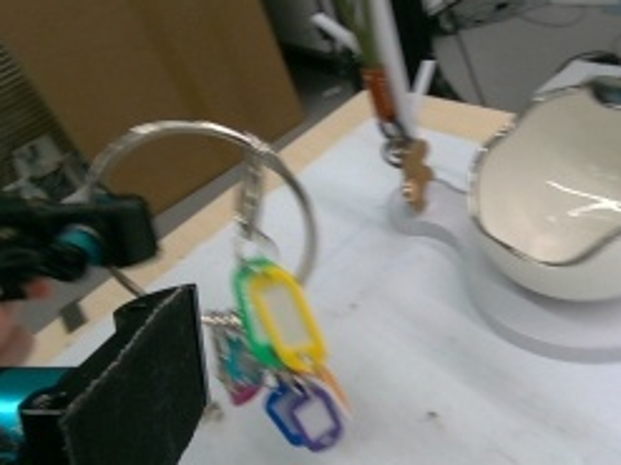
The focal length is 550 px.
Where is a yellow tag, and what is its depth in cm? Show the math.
Location: (280, 307)
Opposite edges: (262, 268), (312, 367)
Span in the image = √((312 − 262)² + (367 − 268)²) = 111 px
Real span ≈ 5.0 cm
Distance = focal length × real span / span in the image = 550 × 5.0 / 111 = 24.8 cm
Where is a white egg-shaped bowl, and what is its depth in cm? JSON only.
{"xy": [592, 174], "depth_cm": 35.7}
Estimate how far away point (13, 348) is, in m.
0.220
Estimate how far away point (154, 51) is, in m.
1.622
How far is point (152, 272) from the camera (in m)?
0.546
